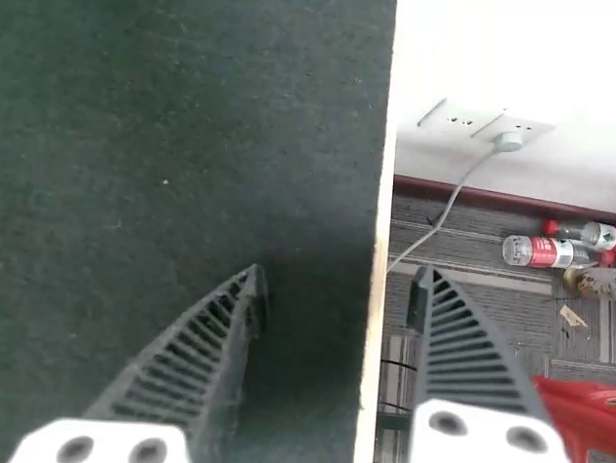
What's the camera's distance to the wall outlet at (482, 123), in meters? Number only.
0.912

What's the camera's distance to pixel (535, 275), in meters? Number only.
1.307

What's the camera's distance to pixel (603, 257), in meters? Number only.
1.327

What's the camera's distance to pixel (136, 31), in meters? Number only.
0.149

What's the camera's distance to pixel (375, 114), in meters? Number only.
0.156

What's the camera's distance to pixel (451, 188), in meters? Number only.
1.254

